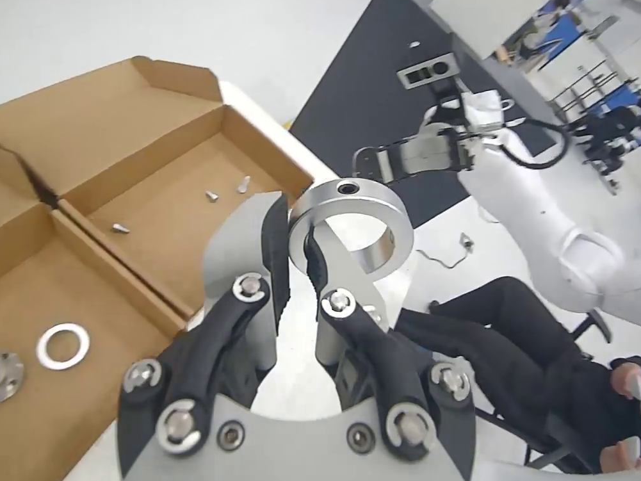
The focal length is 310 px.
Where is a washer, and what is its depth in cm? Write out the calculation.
Position in the image: (73, 328)
Endpoints: (56, 325), (70, 367)
Span in pixels = √((70 − 56)² + (367 − 325)²) = 44 px
Real span ≈ 5.0 cm
Depth = focal length × real span / span in pixels = 310 × 5.0 / 44 = 35.2 cm
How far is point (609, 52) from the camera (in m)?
4.62
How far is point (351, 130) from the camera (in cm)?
122.4
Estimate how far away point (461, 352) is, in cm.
103.0
